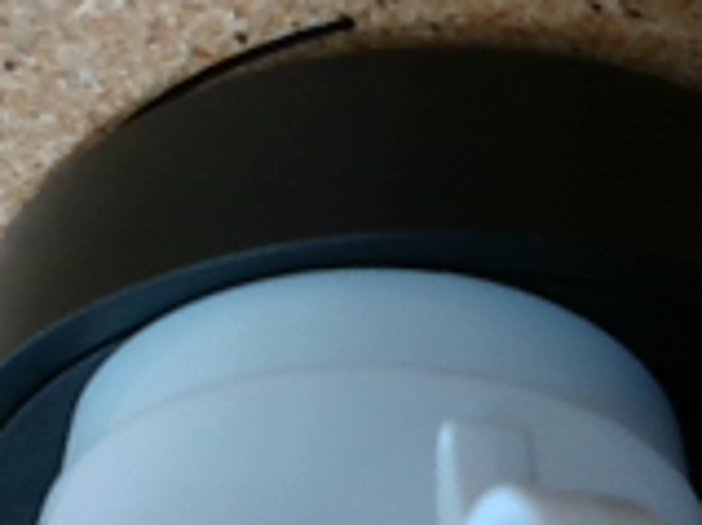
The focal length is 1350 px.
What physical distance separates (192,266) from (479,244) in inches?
1.03

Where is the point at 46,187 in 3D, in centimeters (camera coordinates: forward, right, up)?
(15.2, -3.4, 0.8)

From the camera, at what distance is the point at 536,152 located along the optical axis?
0.13 m

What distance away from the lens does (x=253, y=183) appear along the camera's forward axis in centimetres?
12.7

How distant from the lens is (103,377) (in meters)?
0.13

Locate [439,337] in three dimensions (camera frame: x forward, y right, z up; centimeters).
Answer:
(11.7, 0.8, -0.7)

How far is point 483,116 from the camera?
0.422 feet

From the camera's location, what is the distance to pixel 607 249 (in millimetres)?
119

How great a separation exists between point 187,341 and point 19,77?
0.04 m

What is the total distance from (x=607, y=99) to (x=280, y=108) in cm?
3.2

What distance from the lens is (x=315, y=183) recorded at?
0.12 meters

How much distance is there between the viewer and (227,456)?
0.11 m

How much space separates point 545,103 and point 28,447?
64 mm

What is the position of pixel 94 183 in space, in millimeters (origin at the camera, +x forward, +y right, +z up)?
(142, -27, 8)

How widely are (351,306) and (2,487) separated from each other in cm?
5.1

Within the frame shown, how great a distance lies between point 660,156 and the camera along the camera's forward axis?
0.13m

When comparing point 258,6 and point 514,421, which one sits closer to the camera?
point 514,421

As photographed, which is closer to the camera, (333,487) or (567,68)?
(333,487)

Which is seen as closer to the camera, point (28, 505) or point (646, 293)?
point (646, 293)

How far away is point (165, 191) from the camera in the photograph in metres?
0.13

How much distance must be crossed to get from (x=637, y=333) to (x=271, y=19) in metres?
0.05
